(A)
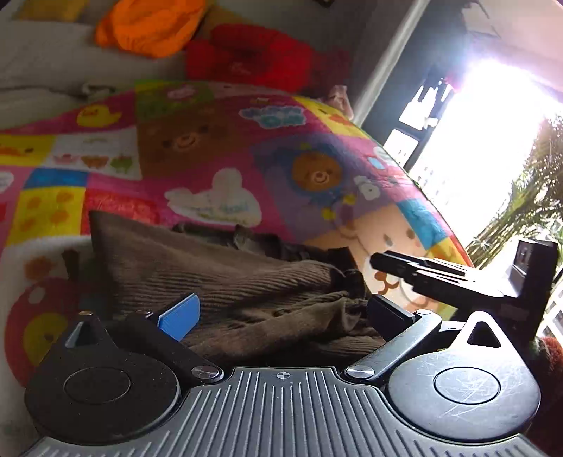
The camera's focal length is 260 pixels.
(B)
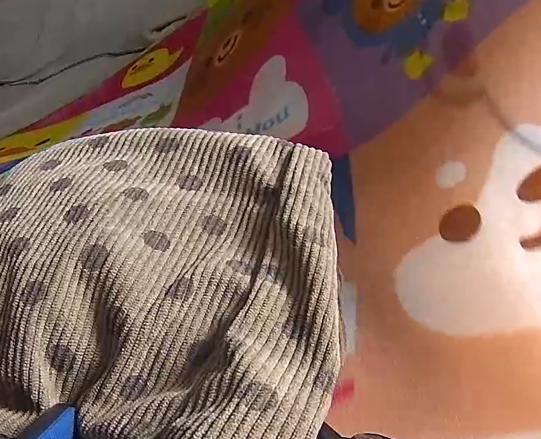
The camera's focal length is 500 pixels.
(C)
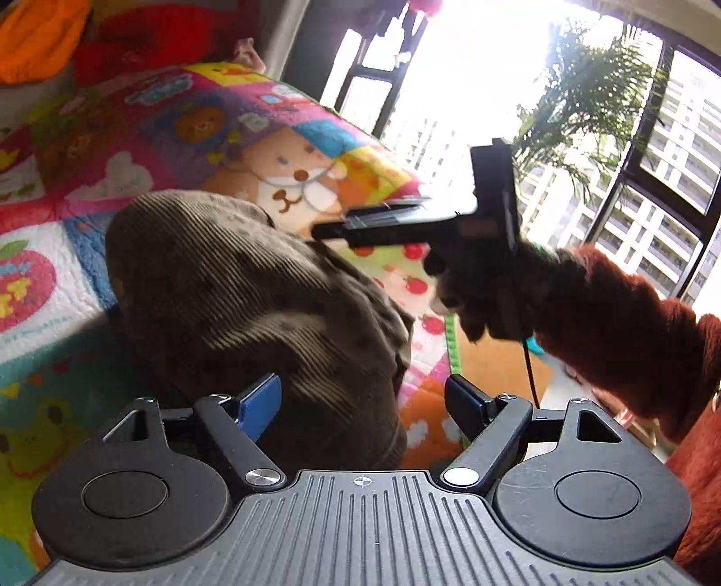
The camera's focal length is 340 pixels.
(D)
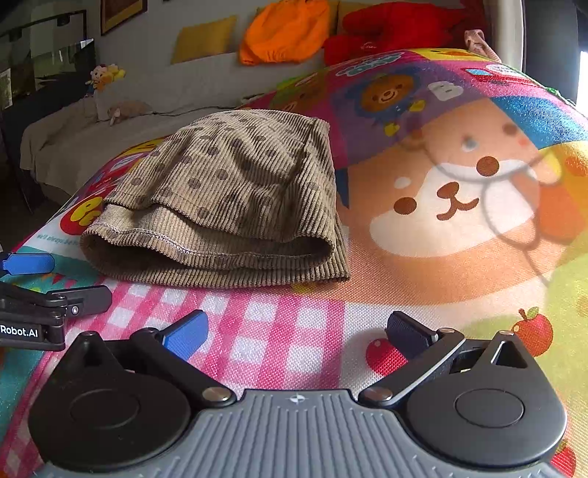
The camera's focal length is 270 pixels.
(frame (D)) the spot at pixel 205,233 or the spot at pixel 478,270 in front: the spot at pixel 478,270
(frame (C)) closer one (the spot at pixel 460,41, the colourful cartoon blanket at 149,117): the colourful cartoon blanket at 149,117
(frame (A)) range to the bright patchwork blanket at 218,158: 44 centimetres
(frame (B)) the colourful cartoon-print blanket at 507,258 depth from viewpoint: 19 centimetres
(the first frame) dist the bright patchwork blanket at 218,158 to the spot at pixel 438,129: 277 centimetres
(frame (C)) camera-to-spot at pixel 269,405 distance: 12 centimetres
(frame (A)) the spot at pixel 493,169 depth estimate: 175 centimetres
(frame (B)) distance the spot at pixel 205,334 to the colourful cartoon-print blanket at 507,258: 13 centimetres
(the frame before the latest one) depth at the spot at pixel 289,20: 71 centimetres
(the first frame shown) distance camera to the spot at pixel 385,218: 41 centimetres
